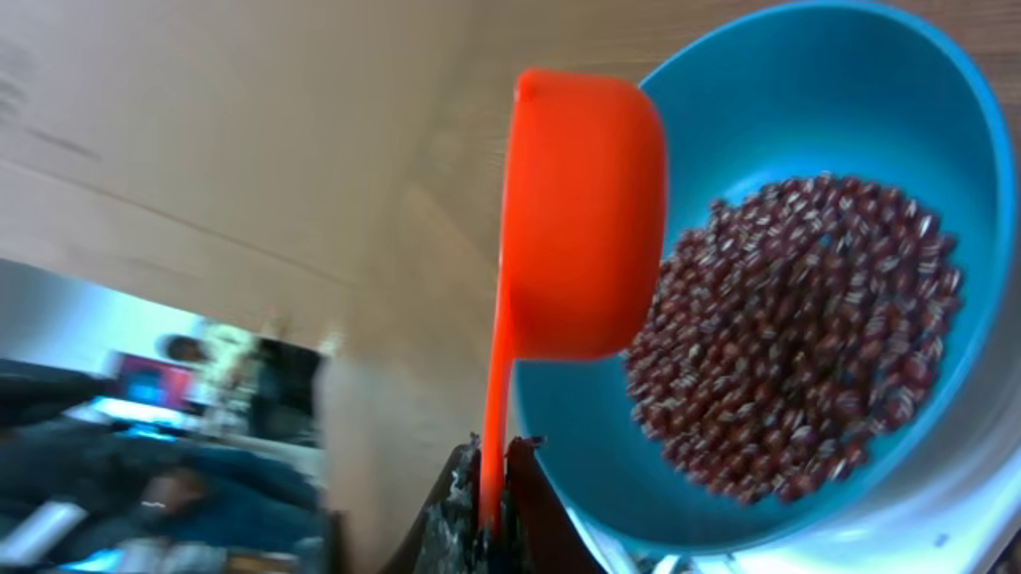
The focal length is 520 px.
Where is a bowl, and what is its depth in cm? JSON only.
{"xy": [831, 86], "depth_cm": 16.6}
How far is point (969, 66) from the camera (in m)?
0.103
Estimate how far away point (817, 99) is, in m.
0.174
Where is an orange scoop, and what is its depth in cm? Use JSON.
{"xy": [586, 149], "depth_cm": 9.4}
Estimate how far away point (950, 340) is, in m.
0.144
